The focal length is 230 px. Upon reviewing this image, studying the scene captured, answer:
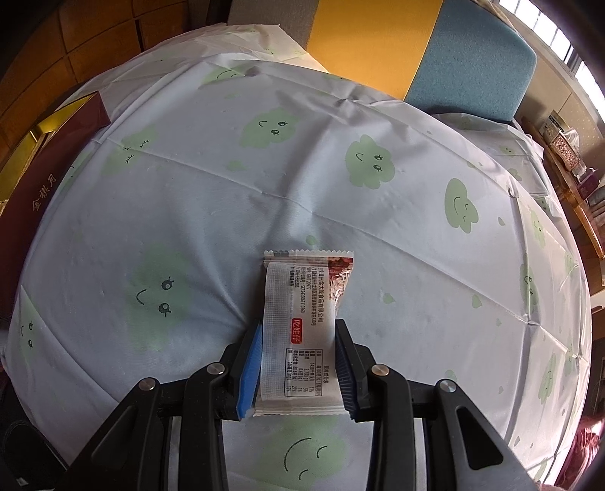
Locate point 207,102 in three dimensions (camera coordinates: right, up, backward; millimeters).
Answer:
(-96, 172, -190)

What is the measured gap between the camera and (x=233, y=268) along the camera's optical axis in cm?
13.2

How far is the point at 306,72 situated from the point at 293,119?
0.129 meters

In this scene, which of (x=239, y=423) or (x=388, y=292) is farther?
(x=388, y=292)

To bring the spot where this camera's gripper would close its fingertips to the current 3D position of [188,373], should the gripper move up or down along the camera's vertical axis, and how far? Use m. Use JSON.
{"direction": "down", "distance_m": 0.023}

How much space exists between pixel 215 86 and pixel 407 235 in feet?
0.859

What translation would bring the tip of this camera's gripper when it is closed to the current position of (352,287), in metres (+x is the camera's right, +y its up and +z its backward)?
(0.032, 0.022, -0.007)

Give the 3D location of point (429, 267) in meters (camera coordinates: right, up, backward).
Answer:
(0.095, -0.003, -0.148)

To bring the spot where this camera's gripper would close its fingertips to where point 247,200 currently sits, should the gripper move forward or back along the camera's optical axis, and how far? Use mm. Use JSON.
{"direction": "forward", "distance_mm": 21}

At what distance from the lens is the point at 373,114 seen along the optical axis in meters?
0.208

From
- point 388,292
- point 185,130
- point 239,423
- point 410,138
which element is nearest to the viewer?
point 239,423

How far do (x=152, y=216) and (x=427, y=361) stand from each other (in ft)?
0.684

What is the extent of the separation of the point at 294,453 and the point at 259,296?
9.3 cm

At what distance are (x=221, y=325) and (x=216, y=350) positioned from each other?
0.56 inches

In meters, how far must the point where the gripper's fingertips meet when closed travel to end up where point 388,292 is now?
0.059

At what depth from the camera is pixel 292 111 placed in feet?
0.635

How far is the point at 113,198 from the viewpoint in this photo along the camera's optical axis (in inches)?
5.42

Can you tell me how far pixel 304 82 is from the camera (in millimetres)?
219

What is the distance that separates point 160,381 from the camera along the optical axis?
0.101m

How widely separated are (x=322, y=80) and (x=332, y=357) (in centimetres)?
30.6

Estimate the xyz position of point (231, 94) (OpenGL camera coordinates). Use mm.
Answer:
(-72, 186, -197)

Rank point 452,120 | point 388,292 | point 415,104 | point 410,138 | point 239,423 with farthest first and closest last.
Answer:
point 415,104 → point 452,120 → point 410,138 → point 388,292 → point 239,423

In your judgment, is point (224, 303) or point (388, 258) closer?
point (224, 303)

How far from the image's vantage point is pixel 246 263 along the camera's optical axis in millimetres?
134

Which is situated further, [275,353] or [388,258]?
[388,258]

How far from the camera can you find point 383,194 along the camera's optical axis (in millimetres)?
167

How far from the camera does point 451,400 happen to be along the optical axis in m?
0.055
